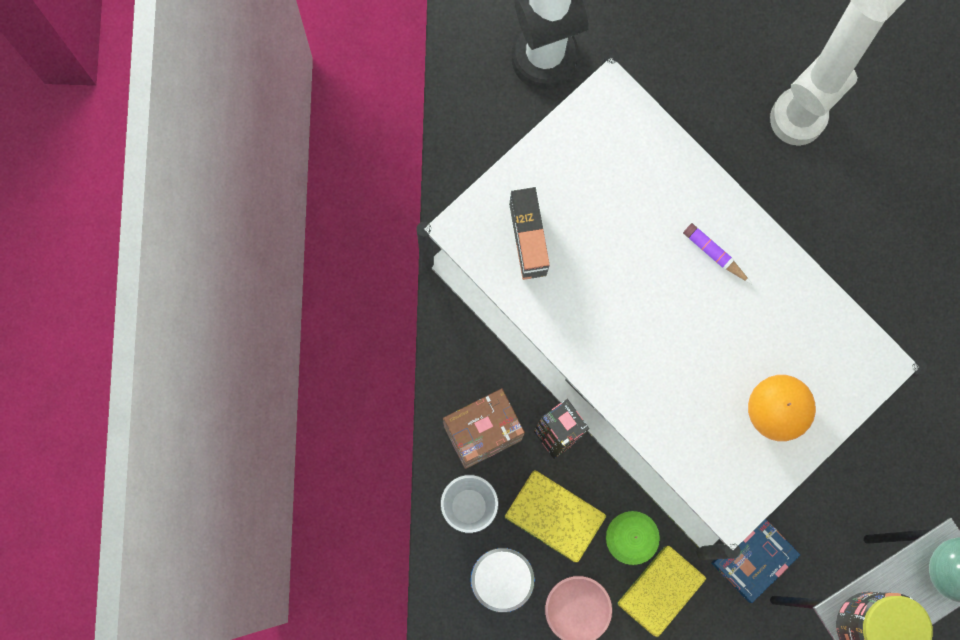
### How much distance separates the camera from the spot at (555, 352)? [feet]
5.8 ft.

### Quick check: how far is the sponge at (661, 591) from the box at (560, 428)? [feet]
0.9 ft.

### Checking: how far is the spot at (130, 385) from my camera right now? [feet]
4.8 ft.

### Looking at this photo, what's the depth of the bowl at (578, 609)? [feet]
6.3 ft.

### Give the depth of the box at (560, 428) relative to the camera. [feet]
5.8 ft.

